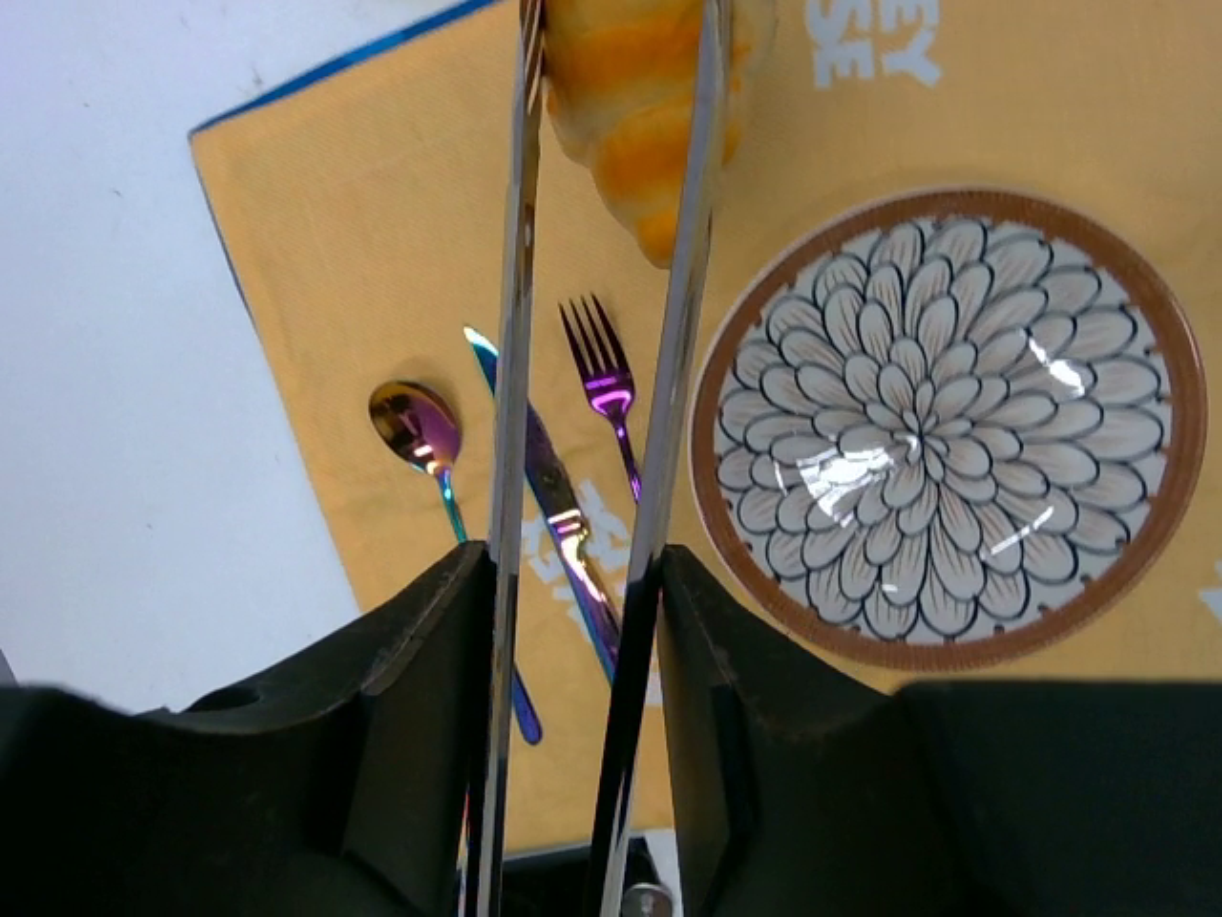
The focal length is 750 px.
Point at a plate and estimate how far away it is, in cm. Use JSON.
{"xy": [948, 415], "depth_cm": 33.2}
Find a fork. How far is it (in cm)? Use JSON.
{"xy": [600, 358], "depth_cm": 35.2}
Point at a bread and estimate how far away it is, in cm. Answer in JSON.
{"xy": [621, 56], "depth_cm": 18.6}
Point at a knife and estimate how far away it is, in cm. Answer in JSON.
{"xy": [548, 482], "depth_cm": 36.9}
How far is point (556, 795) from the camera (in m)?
0.412
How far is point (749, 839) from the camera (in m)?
0.063
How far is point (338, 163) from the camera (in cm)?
35.2
